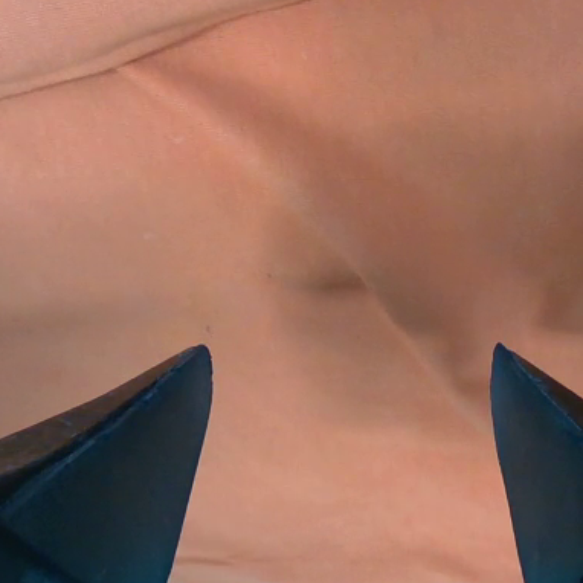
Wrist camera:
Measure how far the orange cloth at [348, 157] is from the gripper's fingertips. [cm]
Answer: approx. 5.2 centimetres
